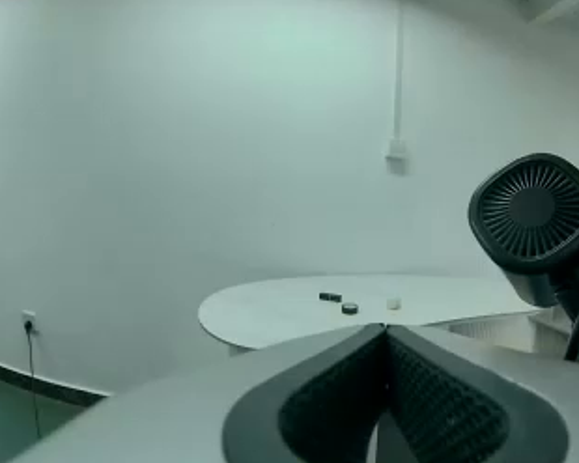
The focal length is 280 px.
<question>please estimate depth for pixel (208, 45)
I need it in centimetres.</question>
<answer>Close to 114.3 centimetres.</answer>
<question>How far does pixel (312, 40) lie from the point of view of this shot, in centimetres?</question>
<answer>Depth: 114.1 centimetres.</answer>
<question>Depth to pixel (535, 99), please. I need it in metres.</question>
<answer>About 1.176 metres.</answer>
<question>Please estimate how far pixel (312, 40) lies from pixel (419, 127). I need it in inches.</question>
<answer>Best guess: 26.1 inches.</answer>
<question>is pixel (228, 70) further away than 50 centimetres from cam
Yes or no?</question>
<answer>yes</answer>
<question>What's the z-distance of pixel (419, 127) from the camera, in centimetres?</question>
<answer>119.3 centimetres from the camera.</answer>
